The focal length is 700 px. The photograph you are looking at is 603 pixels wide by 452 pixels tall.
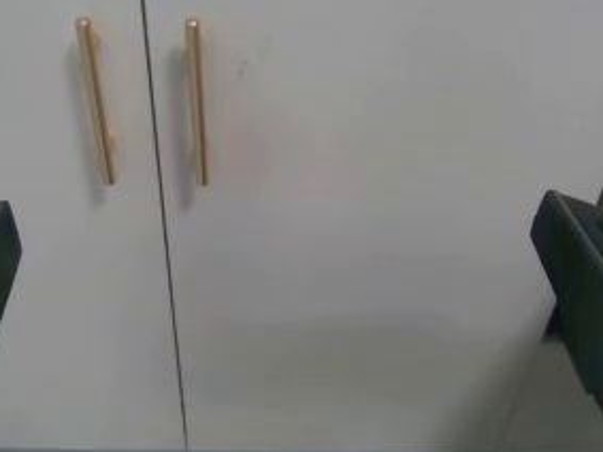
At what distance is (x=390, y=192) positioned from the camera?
0.62 metres

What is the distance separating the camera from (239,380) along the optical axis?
778 millimetres

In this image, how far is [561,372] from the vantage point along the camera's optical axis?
804 mm

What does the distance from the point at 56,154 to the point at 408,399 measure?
1.602 ft

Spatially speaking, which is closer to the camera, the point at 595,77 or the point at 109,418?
the point at 595,77

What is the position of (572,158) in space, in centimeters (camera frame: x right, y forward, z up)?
(22.5, 61.1, 5.6)

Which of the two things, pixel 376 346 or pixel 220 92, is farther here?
pixel 376 346

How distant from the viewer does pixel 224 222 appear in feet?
2.06

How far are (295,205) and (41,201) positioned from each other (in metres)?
0.22

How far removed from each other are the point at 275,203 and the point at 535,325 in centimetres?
31.9

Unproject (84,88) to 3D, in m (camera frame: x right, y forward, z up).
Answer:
(-0.169, 0.532, 0.107)

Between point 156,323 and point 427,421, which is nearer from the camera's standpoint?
point 156,323

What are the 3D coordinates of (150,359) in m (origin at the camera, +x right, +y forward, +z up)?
(-0.164, 0.742, -0.144)

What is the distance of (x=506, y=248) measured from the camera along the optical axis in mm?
675

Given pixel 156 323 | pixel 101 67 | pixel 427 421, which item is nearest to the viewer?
pixel 101 67

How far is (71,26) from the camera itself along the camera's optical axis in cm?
50.1

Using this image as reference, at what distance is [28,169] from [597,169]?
483mm

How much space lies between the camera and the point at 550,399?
0.84 m

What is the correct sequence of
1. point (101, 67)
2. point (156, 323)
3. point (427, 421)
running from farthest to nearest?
1. point (427, 421)
2. point (156, 323)
3. point (101, 67)

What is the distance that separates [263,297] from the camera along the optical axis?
69.3cm

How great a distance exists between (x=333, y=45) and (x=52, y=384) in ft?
1.62

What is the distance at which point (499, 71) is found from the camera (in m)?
0.55

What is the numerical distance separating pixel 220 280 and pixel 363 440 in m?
0.33
